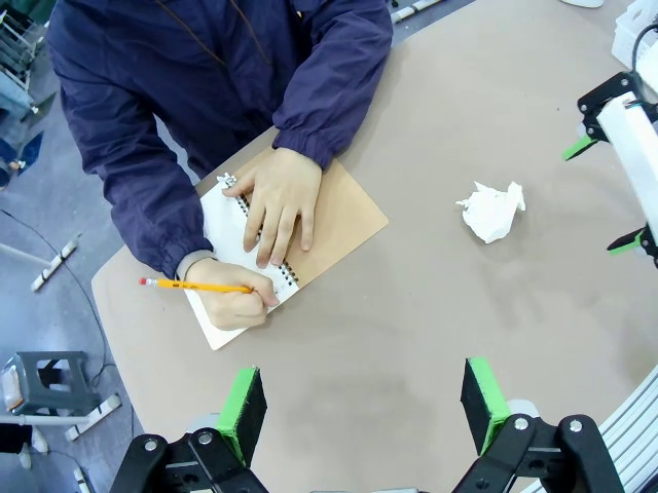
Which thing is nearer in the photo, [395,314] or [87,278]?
[395,314]

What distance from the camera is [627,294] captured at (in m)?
0.344

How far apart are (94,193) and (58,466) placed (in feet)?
5.440

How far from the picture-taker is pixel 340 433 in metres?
0.396

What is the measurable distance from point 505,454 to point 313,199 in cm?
40.9

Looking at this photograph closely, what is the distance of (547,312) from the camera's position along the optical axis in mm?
371

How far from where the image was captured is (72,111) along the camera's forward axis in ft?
1.342

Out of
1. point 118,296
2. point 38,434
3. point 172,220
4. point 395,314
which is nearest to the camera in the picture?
point 395,314

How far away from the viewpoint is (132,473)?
0.077 m

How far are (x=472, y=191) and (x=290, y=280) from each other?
252mm

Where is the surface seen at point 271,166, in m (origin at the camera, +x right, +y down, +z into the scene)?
(-0.070, -0.106, 0.462)

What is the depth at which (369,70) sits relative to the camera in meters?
0.476

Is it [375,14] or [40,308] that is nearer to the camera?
[375,14]

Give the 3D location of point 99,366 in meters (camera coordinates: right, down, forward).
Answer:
(-1.123, 0.569, 1.537)

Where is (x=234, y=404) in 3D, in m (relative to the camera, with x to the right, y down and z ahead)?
(-0.030, 0.050, 0.112)

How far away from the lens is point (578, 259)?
37.4 cm

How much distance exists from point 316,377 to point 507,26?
0.613 metres

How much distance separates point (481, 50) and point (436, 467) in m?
0.582

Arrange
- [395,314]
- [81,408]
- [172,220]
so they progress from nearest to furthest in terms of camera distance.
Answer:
[395,314] < [172,220] < [81,408]

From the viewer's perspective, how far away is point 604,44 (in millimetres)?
433

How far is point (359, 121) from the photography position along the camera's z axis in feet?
1.582

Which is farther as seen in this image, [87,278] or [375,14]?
[87,278]

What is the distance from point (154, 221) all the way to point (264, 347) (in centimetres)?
21.9
